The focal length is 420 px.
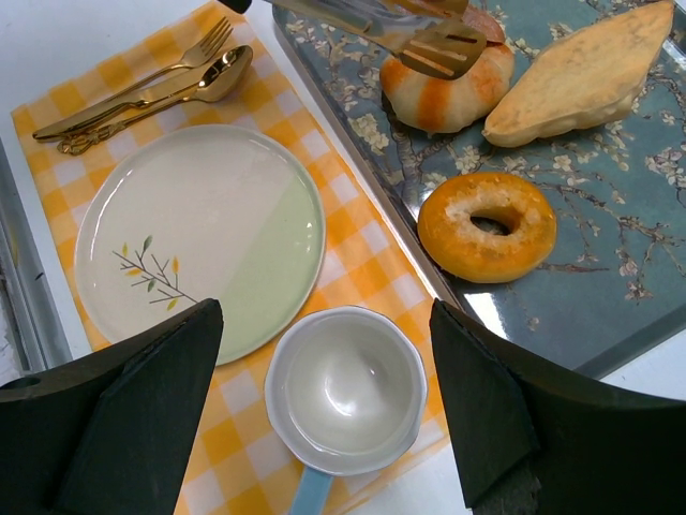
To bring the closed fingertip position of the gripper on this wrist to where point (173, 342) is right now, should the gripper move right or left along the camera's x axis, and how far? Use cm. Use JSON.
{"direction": "left", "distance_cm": 3.6}

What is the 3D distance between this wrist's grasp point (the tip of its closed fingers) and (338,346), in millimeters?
87

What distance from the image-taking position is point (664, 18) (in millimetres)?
303

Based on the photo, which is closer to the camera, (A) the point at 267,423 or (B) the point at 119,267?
(A) the point at 267,423

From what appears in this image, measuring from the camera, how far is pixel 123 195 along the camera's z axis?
1.198 feet

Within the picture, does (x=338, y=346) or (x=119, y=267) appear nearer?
(x=338, y=346)

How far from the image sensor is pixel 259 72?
39.0cm

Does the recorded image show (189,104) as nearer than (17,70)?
Yes

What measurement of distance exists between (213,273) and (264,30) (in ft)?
0.822

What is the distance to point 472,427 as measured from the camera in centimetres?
10.4

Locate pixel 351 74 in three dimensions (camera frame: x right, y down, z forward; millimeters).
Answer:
(7, -175, 386)

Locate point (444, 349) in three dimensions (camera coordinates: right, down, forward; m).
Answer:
(0.031, 0.027, 0.131)

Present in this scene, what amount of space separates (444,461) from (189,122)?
353 mm

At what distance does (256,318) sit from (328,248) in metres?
0.079

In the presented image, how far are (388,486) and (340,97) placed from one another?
0.321 m

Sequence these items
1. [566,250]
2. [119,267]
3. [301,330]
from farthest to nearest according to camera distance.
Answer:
[119,267]
[566,250]
[301,330]

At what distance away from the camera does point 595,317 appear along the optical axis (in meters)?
0.302

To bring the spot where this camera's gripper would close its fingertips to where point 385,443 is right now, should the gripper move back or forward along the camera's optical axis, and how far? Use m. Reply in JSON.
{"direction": "forward", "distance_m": 0.057}

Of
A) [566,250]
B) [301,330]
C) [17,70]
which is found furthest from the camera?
[17,70]

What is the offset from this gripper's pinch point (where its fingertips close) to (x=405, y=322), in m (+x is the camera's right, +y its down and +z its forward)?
(0.053, 0.027, 0.165)

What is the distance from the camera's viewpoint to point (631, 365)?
0.954 feet

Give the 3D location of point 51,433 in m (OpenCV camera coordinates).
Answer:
(-0.042, 0.025, 0.060)

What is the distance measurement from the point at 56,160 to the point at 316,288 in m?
0.278

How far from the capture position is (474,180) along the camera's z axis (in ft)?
1.016

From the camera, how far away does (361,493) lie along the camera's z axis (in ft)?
0.947

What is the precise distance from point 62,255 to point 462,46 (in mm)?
364

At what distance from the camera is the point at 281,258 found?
0.336m
